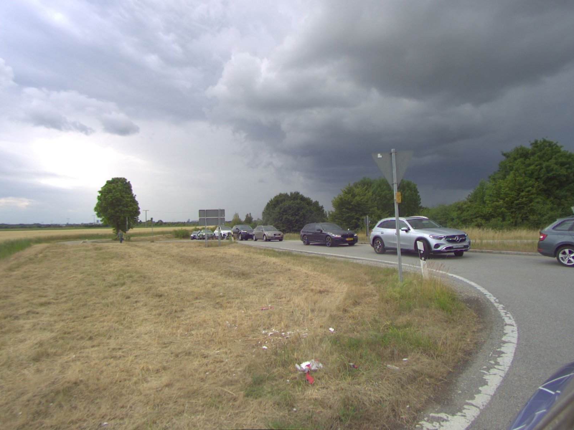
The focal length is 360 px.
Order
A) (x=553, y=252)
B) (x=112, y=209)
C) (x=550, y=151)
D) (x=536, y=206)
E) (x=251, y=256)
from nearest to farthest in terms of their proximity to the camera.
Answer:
1. (x=553, y=252)
2. (x=251, y=256)
3. (x=536, y=206)
4. (x=550, y=151)
5. (x=112, y=209)

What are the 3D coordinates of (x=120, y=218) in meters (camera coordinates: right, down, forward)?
(-22.03, 0.41, 45.66)

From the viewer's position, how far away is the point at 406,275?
947 centimetres

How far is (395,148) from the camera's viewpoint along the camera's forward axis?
23.2 ft

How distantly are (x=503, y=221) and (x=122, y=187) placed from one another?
44682 millimetres

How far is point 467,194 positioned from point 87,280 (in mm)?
44360

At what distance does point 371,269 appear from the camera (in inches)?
430

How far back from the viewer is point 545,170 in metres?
38.1

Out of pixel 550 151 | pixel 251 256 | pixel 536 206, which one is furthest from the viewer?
pixel 550 151

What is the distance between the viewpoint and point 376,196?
4875 centimetres

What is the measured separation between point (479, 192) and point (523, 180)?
4103 millimetres

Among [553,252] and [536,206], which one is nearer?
[553,252]

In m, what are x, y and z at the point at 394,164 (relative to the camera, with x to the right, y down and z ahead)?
(2.04, -0.93, 6.91)

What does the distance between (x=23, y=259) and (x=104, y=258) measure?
14.2 ft

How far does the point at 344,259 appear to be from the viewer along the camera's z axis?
13453 mm

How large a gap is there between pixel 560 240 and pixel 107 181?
1895 inches

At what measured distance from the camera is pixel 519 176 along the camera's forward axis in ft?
125

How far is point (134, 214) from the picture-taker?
4782cm

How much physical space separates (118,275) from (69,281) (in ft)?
4.76

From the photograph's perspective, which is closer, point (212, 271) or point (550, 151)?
point (212, 271)

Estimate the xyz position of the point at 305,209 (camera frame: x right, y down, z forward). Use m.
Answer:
(2.97, -0.99, 60.10)

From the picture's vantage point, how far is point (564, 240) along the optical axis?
11.1 m

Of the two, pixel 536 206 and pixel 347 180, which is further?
pixel 347 180
